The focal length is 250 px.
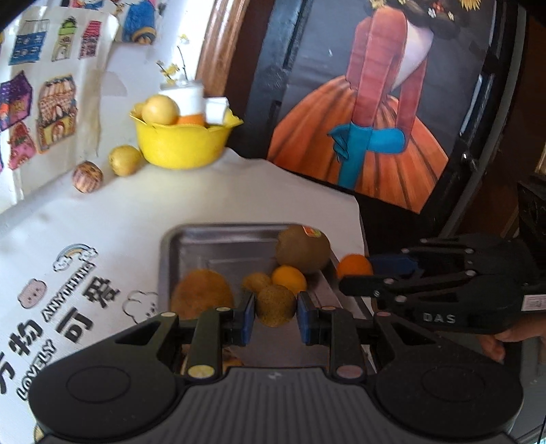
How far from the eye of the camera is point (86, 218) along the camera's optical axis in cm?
26.9

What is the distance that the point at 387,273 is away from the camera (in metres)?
0.216

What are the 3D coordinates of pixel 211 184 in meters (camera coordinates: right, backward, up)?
(-0.109, -0.419, 0.088)

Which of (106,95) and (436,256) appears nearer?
(436,256)

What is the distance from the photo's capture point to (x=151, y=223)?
0.301 metres

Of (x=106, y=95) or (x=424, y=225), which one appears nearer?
(x=106, y=95)

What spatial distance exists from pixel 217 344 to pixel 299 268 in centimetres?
19.9

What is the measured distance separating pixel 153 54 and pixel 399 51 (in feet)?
2.173

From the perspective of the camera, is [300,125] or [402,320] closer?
[402,320]

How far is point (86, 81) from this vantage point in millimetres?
247

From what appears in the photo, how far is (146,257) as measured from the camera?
25.4cm

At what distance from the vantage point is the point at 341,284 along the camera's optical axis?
0.205 metres

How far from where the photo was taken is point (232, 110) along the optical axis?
599 millimetres

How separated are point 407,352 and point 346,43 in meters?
0.778

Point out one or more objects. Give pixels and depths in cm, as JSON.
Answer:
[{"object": "steel tray", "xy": [218, 230], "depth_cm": 30.8}, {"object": "small brown-green round fruit", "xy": [276, 304], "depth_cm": 13.2}]

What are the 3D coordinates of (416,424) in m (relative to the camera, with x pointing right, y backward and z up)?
(0.030, -0.036, -0.040)

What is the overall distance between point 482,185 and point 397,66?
0.500 meters

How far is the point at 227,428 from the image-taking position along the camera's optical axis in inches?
1.57
